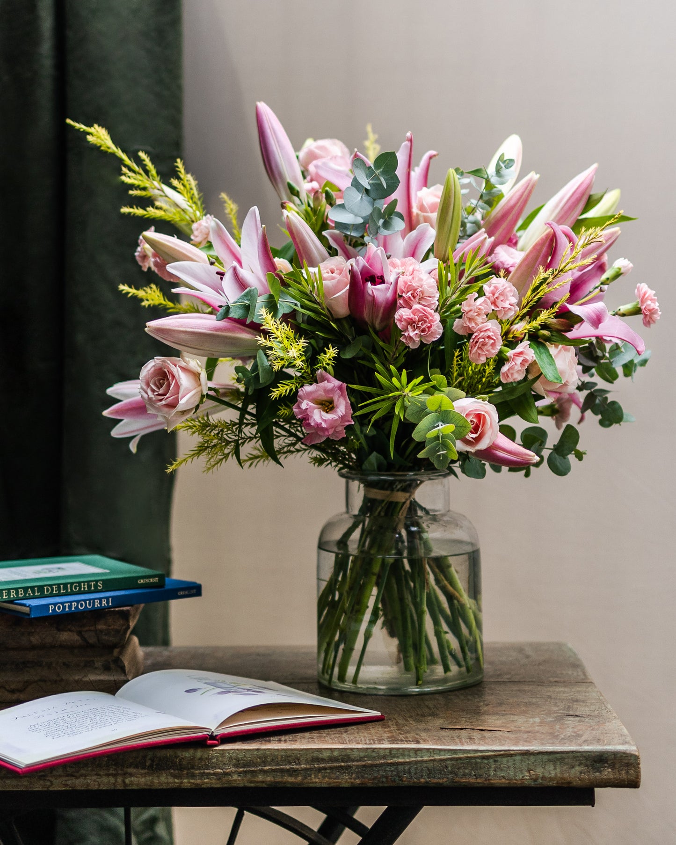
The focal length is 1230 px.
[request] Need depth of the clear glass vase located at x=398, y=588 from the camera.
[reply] The depth at the clear glass vase located at x=398, y=588 is 117.9cm.
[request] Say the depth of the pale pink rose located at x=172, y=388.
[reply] The pale pink rose located at x=172, y=388 lies at roughly 107.0cm from the camera.
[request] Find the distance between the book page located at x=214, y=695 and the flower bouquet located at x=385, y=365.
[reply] The direct distance between the book page located at x=214, y=695 and the flower bouquet located at x=385, y=365 works out to 33.7cm.
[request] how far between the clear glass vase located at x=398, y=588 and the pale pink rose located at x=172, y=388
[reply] The real-world distance between the clear glass vase located at x=398, y=588 and the pale pink rose located at x=172, y=388 is approximately 29.7cm.
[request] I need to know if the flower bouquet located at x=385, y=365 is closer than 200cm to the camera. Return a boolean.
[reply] true
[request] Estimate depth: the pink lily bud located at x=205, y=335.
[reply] The range from the camera to the pink lily bud located at x=205, y=335 is 108.7cm.
